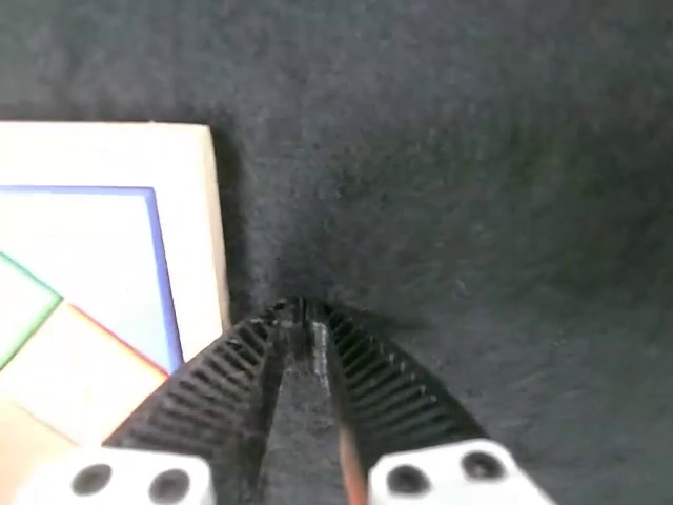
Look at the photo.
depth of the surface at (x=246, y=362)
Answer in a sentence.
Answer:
Looking through the camera, the surface at (x=246, y=362) is about 10.2 centimeters away.
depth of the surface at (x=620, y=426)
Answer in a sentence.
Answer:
Looking through the camera, the surface at (x=620, y=426) is about 14.8 centimeters away.
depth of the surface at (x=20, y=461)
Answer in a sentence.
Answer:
Looking through the camera, the surface at (x=20, y=461) is about 15.0 centimeters away.
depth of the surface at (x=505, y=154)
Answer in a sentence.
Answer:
Looking through the camera, the surface at (x=505, y=154) is about 11.0 centimeters away.
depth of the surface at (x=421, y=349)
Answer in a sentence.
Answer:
Looking through the camera, the surface at (x=421, y=349) is about 13.7 centimeters away.
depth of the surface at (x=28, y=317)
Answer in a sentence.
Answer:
Looking through the camera, the surface at (x=28, y=317) is about 12.6 centimeters away.
